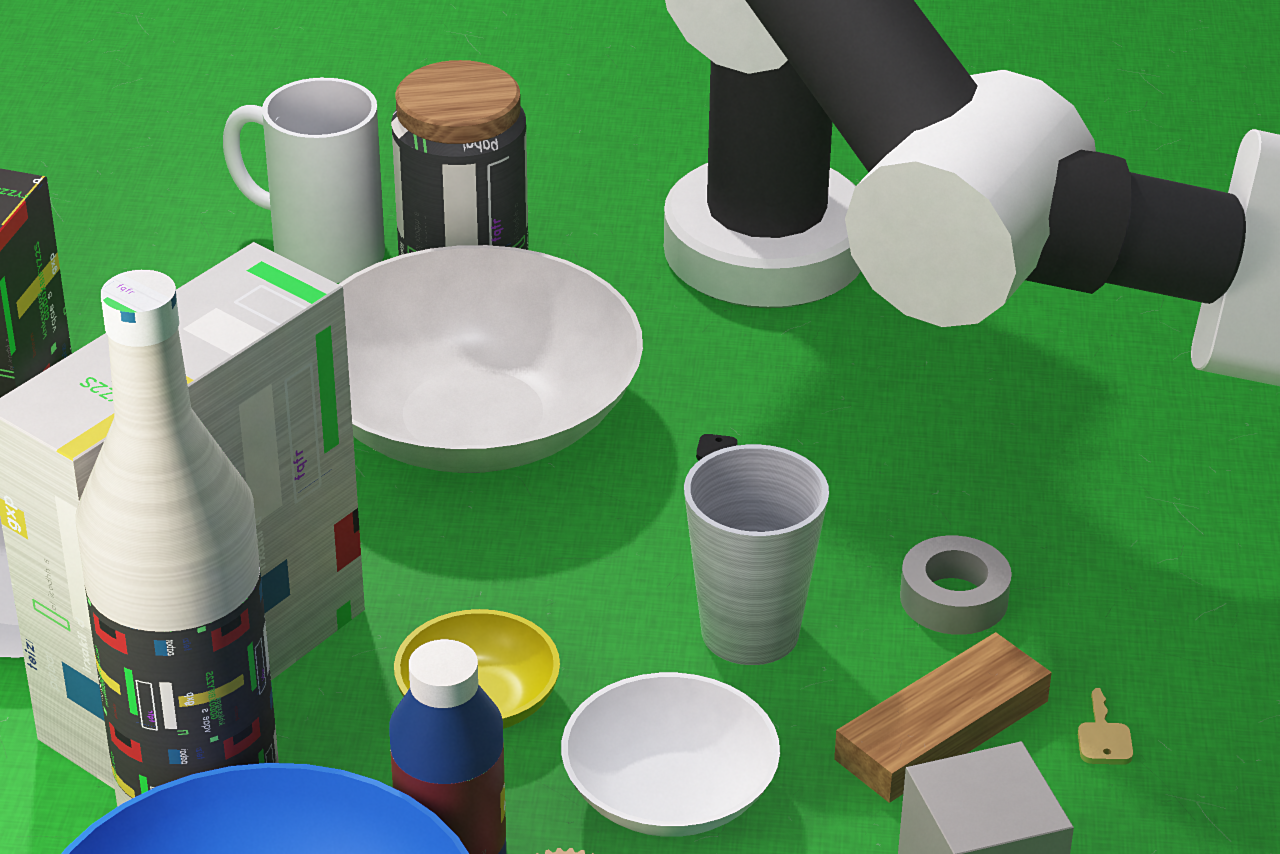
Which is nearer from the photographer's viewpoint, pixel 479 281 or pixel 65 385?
pixel 65 385

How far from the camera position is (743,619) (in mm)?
1402

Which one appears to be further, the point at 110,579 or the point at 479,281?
the point at 479,281

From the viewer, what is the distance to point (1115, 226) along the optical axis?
1.410m

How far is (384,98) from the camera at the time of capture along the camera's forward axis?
6.067ft

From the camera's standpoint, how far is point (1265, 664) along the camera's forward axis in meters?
1.429

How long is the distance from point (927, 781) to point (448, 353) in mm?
459

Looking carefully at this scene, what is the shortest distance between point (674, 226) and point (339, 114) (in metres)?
0.209

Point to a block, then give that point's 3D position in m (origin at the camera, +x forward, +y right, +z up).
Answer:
[942, 714], at (1.370, 0.145, -0.138)

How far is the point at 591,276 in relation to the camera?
1602 millimetres

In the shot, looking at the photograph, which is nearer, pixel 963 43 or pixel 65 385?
pixel 65 385

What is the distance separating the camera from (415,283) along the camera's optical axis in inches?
63.80

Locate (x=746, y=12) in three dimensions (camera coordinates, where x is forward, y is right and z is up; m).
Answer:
(1.558, 0.058, 0.226)

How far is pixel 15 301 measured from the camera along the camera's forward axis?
1.529 m

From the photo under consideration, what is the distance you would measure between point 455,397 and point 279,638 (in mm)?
235

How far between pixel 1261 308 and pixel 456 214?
18.27 inches

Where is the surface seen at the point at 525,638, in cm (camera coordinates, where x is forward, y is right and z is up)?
(141.6, -5.7, -10.5)

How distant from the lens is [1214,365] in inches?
57.27
